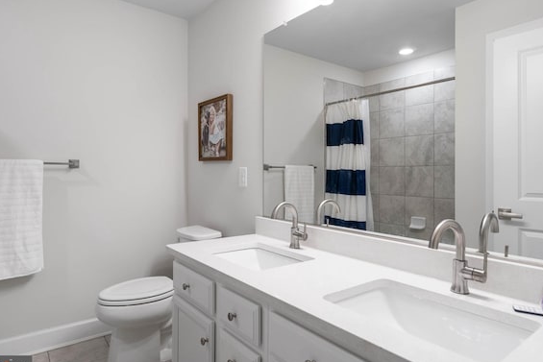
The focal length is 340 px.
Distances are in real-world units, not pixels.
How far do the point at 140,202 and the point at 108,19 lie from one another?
137 cm

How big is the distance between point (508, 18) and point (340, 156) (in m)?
0.78

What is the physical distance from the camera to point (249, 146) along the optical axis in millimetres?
2148

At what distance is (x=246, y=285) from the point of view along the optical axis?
1086 millimetres

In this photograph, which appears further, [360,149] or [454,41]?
[360,149]

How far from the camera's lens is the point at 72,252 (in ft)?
7.71

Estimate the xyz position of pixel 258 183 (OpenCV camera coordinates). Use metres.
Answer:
(-0.08, 0.02, 2.08)

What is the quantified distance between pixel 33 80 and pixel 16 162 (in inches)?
22.0

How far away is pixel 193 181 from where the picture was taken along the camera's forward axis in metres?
2.76

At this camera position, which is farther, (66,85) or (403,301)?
(66,85)

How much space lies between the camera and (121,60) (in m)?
2.50

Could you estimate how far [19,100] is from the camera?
2.13 metres

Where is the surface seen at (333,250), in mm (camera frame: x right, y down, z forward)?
(279, 308, 1516)

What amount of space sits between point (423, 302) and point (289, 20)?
4.93 ft

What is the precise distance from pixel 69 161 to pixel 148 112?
2.19 feet

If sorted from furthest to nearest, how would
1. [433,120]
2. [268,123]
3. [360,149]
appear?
[268,123]
[360,149]
[433,120]

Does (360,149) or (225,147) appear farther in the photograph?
(225,147)

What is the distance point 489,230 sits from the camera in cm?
105

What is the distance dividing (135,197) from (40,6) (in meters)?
1.42

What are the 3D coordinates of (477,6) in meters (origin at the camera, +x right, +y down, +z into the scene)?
(0.67, -0.57, 1.08)

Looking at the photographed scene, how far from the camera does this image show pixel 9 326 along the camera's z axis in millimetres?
2129

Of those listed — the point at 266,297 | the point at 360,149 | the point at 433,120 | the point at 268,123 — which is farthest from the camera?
the point at 268,123

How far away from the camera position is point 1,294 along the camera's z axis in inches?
82.7
